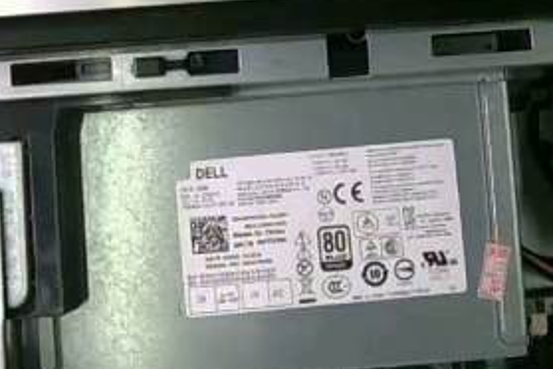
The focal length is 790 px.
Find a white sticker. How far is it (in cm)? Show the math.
Pixel: (357, 223)
Edges: (182, 240), (458, 215)
Apparent size = sqrt((458 - 182)**2 + (240 - 215)**2) = 277 px
Physical size ~ 7.6 cm
Distance = focal length * physical size / apparent size = 790 * 7.6 / 277 = 21.7 cm
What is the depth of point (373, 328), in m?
0.215
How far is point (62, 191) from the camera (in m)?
0.209
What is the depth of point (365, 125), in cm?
21.7
